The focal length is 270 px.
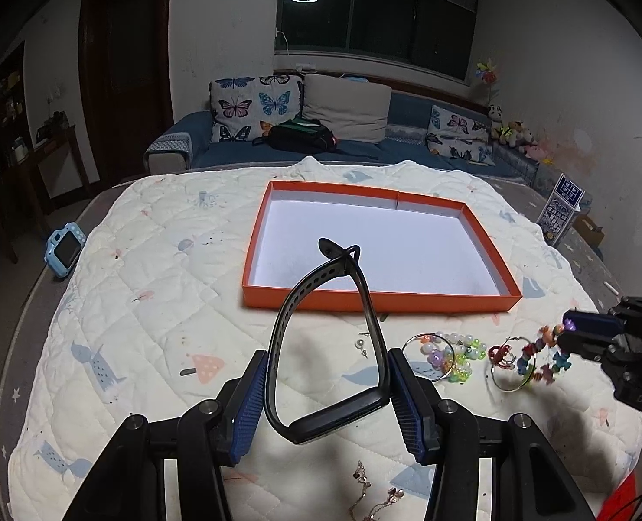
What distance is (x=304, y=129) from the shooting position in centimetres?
140.0

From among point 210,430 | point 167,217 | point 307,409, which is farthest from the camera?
point 167,217

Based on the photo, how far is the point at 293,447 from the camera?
5.97 inches

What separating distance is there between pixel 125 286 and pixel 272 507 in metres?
0.266

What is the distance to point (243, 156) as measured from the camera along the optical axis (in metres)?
1.343

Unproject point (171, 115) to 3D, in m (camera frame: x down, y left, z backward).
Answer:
(-1.145, 1.153, -1.600)

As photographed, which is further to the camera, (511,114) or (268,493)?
(511,114)

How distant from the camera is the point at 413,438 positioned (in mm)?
65

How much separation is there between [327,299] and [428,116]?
2118 mm

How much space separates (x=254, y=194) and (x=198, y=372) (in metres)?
0.275

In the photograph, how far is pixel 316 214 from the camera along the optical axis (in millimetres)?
351

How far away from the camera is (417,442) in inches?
2.37

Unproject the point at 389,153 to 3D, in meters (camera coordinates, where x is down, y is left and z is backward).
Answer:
(-0.683, -0.424, -1.553)

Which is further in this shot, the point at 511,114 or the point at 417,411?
the point at 511,114

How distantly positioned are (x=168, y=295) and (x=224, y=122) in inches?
64.24

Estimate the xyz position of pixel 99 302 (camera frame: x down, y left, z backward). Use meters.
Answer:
(0.040, 0.254, -0.223)

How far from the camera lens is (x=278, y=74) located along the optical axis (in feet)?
5.468

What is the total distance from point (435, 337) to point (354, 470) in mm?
140

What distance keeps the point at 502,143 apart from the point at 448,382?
94.35 inches

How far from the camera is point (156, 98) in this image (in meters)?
1.504

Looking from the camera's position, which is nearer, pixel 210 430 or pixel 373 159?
pixel 210 430

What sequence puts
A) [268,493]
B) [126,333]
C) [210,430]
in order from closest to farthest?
[210,430] < [268,493] < [126,333]

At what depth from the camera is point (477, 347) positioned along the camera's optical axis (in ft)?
0.718
